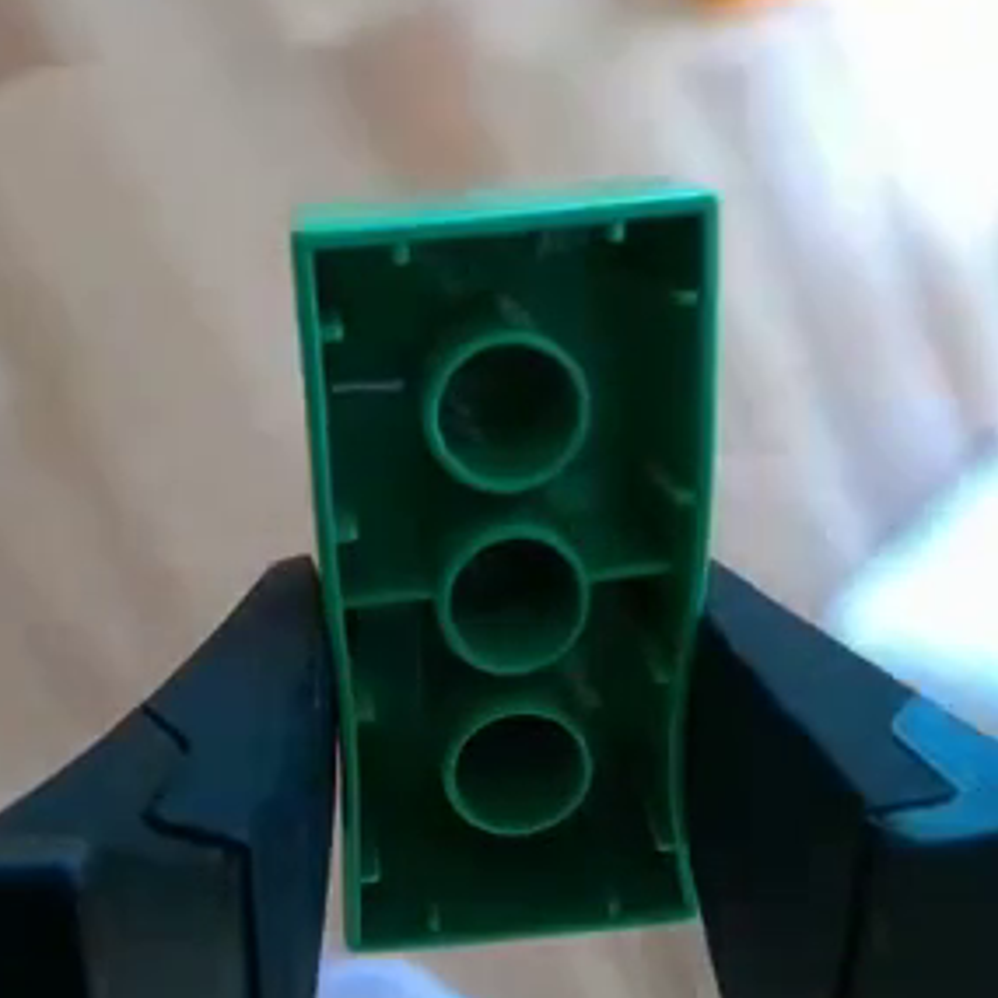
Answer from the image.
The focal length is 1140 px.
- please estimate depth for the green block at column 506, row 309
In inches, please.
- 3.5 inches
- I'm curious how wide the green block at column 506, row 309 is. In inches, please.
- 1.2 inches
